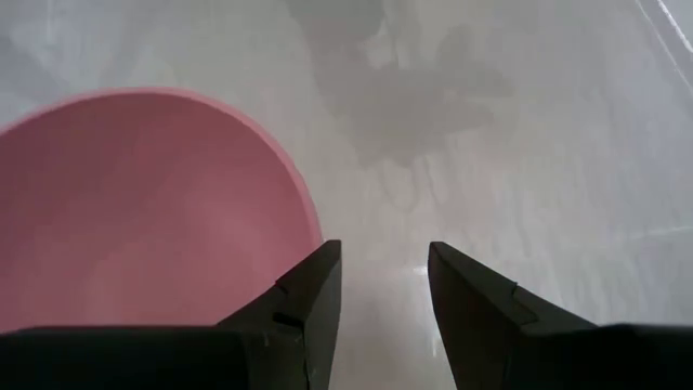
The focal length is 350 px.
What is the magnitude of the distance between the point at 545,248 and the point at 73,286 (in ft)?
0.742

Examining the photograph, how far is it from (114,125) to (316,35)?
139mm

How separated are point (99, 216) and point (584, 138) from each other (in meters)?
0.257

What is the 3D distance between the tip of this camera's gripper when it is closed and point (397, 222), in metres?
0.080

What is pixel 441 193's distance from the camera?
0.192 meters

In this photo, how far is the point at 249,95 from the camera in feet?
0.716

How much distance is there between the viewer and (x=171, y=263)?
0.567 feet

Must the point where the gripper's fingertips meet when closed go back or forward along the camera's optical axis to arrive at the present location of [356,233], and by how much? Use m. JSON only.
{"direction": "forward", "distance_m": 0.077}

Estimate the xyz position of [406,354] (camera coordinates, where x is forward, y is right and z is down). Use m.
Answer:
(0.164, 0.028, 0.074)

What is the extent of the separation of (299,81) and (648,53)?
21.8cm

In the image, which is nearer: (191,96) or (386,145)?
(191,96)

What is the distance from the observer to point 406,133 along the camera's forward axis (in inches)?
8.11

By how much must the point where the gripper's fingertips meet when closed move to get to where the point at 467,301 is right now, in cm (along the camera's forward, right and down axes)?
(-3.3, 1.6, 0.4)

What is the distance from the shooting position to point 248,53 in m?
0.229

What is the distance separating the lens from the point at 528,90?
0.213 metres

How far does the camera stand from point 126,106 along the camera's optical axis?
0.466 feet

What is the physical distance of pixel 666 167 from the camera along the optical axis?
0.630ft

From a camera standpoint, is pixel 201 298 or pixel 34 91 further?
pixel 34 91

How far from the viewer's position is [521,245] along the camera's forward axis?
18.1 centimetres

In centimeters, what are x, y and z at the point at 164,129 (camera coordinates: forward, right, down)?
(15.1, -7.9, -2.9)

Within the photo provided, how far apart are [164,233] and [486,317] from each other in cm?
15.8

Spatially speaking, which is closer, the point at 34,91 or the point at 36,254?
the point at 36,254

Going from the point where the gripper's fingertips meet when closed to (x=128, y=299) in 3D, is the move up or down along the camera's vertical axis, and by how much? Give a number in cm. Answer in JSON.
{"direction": "down", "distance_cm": 3.0}

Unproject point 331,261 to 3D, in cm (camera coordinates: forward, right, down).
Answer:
(8.9, -0.4, 1.6)

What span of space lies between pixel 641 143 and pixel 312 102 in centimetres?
19.1
